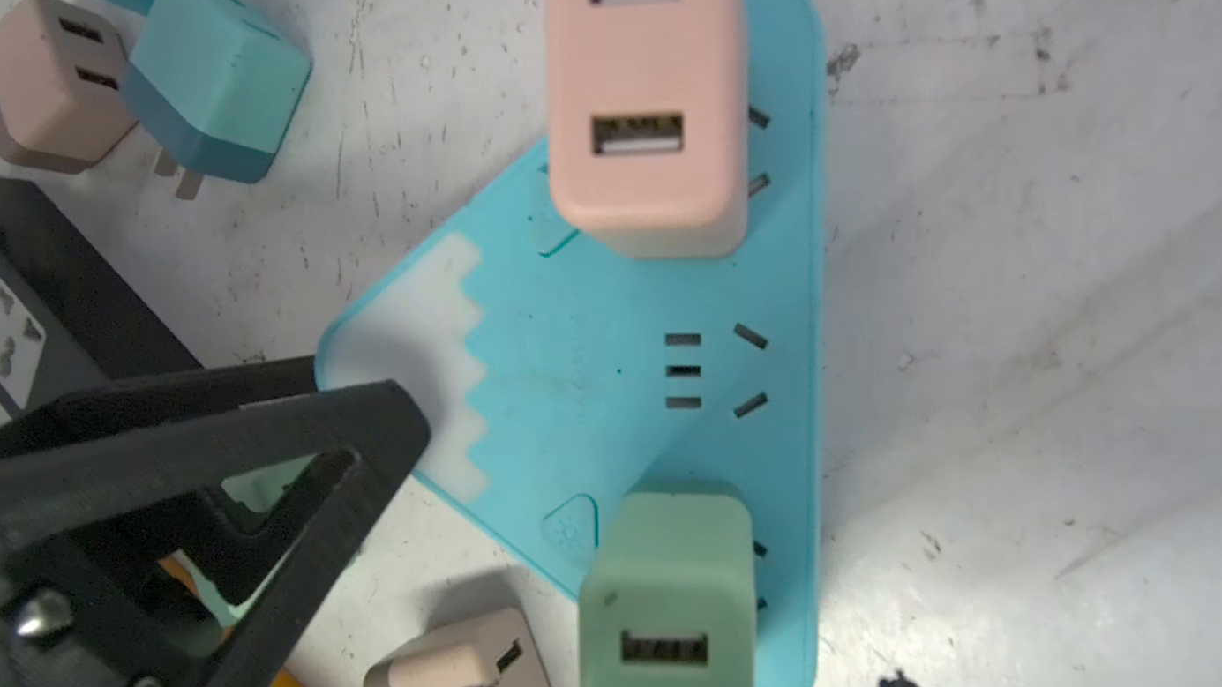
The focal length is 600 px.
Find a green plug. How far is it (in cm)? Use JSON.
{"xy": [670, 584], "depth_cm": 8.4}
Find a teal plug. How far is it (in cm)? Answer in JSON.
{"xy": [217, 77], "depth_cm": 17.8}
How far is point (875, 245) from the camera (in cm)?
14.6
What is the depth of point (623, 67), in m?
0.08
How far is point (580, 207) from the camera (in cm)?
8.1
